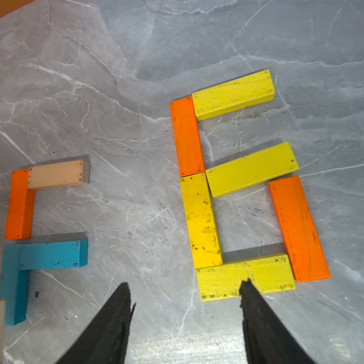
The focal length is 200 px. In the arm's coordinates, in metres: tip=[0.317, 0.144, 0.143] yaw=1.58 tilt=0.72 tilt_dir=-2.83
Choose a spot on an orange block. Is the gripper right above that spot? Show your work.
Orange block: at (20, 204)
Spot straight below the gripper: (217, 258)
Error right in the picture ≈ -0.268 m
Error up in the picture ≈ 0.054 m
Picture right, in the arm's axes = (cos(yaw), sin(yaw)) = (cos(1.58), sin(1.58)) = (-0.009, 1.000)
Picture up, in the arm's axes = (-sin(yaw), cos(yaw)) = (-1.000, -0.009)
Move = error right * picture right + error up * picture up = -0.268 * (-0.009, 1.000) + 0.054 * (-1.000, -0.009) = (-0.052, -0.268) m
New position = tip + move = (0.317, 0.144) + (-0.052, -0.268) = (0.265, -0.124) m
Distance to move = sqrt((-0.052)^2 + (-0.268)^2) = 0.273 m
Lined up (within 0.02 m)? 0.273 >= 0.02, so no
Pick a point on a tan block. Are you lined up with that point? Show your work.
Tan block: at (57, 173)
Spot straight below the gripper: (217, 258)
Error right in the picture ≈ -0.210 m
Error up in the picture ≈ 0.092 m
Picture right, in the arm's axes = (cos(yaw), sin(yaw)) = (cos(1.58), sin(1.58)) = (-0.009, 1.000)
Picture up, in the arm's axes = (-sin(yaw), cos(yaw)) = (-1.000, -0.009)
Move = error right * picture right + error up * picture up = -0.210 * (-0.009, 1.000) + 0.092 * (-1.000, -0.009) = (-0.090, -0.211) m
New position = tip + move = (0.317, 0.144) + (-0.090, -0.211) = (0.227, -0.067) m
Distance to move = sqrt((-0.090)^2 + (-0.211)^2) = 0.229 m
Lined up (within 0.02 m)? 0.229 >= 0.02, so no
